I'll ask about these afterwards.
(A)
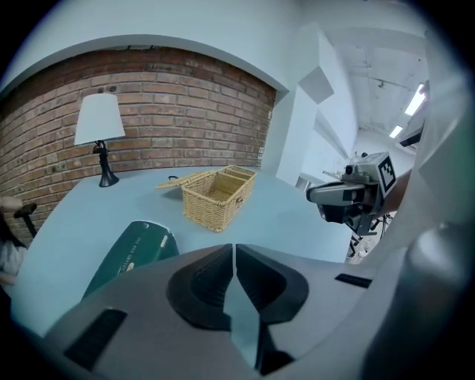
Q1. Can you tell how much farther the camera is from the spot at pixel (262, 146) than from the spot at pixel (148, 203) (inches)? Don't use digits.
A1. Twenty-four inches.

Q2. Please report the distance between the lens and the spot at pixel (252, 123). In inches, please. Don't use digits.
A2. Thirty inches.

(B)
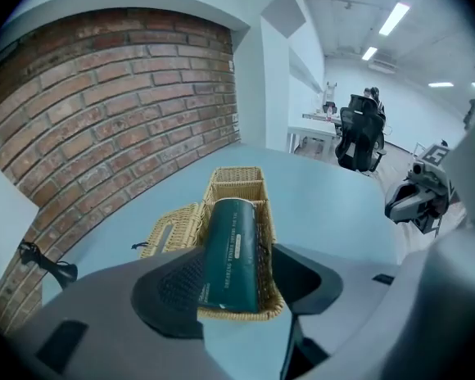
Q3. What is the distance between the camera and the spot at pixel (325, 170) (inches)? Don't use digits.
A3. Eighteen inches.

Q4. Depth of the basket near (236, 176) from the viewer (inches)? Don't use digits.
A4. Thirteen inches.

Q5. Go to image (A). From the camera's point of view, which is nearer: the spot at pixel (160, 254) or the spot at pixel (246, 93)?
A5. The spot at pixel (160, 254).

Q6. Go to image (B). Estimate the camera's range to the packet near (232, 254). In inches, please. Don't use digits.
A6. Five inches.

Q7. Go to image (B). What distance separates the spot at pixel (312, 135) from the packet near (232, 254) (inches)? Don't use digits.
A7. Fifty-one inches.

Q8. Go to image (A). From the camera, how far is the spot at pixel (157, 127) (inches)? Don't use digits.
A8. Nineteen inches.

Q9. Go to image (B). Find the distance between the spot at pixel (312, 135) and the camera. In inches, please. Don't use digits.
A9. Forty inches.

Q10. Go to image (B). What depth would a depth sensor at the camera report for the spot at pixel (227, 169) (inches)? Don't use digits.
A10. Thirteen inches.

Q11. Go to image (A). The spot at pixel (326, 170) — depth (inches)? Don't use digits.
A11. Ninety-three inches.

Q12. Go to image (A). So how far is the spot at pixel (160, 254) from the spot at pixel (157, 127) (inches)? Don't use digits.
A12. Twenty-five inches.

